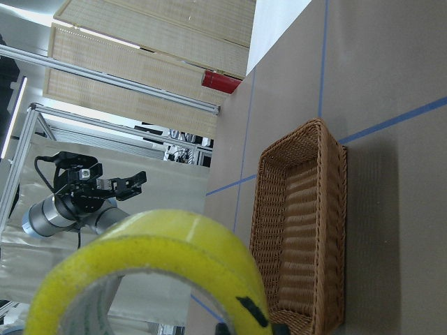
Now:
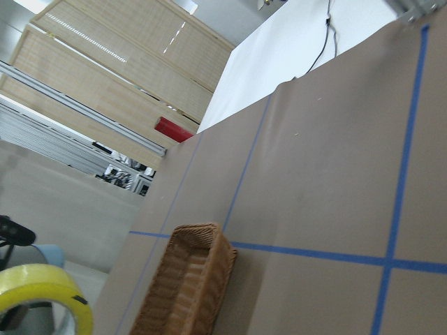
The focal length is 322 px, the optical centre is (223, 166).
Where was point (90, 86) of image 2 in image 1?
[127, 69]
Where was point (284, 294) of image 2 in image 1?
[437, 155]
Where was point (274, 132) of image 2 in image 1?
[351, 10]
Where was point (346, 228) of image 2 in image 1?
out of view
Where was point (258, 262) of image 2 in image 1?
[382, 142]
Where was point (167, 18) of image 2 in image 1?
out of view
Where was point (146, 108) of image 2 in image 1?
[185, 76]
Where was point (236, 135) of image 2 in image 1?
[299, 43]
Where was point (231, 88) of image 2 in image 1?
[270, 18]
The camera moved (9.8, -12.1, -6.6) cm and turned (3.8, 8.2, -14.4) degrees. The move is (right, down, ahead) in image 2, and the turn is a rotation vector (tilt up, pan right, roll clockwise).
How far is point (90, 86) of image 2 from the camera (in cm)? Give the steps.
Match in image 1: (127, 69)
Lens distortion: small
With the camera's turn undone = (127, 69) rotated by (-3.8, -8.2, 14.4) degrees = (103, 60)
Parallax in y = 60 - 86 = -26 px
Pixels from centre = 60 - 166 = -106 px
Depth = (focal length * move down - pixels from centre * move ahead) / parallax = (322 * (-12.1) - (-106) * (-6.6)) / (-26) = (-3896.2 - 699.6) / (-26) = -4595.8 / (-26) = 176.8 cm
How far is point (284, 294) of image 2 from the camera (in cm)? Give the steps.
Match in image 1: (437, 155)
Lens distortion: small
With the camera's turn undone = (437, 155) rotated by (-3.8, -8.2, 14.4) degrees = (371, 220)
Parallax in x = 371 - 284 = 87 px
Pixels from centre = 371 - 223 = 148 px
Depth = (focal length * move right - pixels from centre * move ahead) / parallax = (322 * 9.8 - 148 * (-6.6)) / 87 = (3155.6 - (-976.8)) / 87 = 4132.4 / 87 = 47.5 cm
